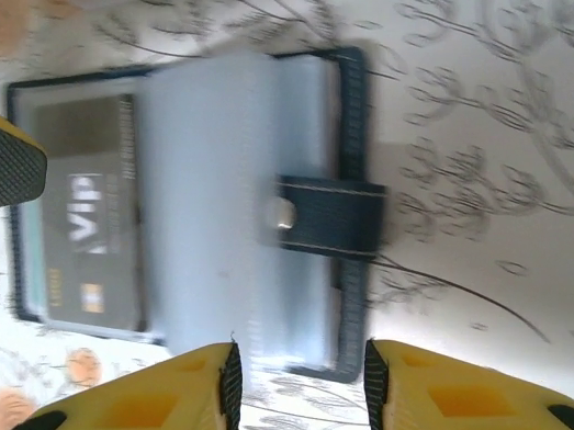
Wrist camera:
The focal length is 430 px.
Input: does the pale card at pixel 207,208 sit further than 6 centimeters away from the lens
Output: Yes.
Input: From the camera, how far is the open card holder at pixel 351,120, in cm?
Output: 12.8 centimeters.
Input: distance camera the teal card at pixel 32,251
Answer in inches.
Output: 7.0 inches.
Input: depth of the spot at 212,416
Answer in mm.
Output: 69 millimeters.
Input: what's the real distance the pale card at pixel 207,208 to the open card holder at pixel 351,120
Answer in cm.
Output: 5.3 centimeters.
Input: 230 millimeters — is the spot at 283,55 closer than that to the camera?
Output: Yes.
